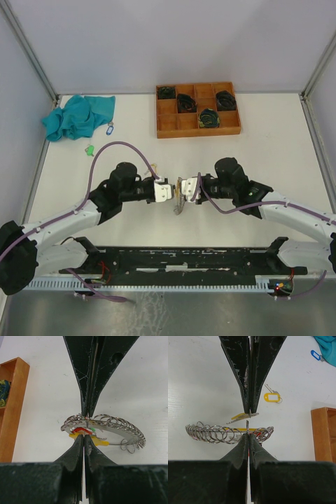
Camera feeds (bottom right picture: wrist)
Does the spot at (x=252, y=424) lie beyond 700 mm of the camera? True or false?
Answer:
False
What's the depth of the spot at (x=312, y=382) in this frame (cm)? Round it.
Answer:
44 cm
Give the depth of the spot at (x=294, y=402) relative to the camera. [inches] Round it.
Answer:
15 in
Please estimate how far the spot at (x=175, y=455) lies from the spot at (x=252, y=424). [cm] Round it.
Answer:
16 cm
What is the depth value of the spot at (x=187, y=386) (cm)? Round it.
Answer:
25 cm
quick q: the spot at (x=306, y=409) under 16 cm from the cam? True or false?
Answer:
False
